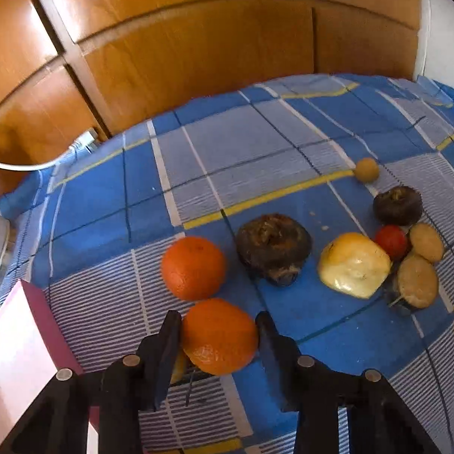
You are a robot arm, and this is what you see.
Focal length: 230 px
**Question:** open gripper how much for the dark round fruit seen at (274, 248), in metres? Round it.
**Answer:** About 0.05 m across.

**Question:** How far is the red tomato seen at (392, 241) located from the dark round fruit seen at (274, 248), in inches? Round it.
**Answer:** Approximately 3 in.

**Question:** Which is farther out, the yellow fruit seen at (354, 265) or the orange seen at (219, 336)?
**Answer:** Farther: the yellow fruit

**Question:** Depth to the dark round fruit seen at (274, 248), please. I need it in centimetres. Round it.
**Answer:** Roughly 13 cm.

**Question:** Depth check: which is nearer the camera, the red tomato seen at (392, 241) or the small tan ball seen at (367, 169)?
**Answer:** Closer: the red tomato

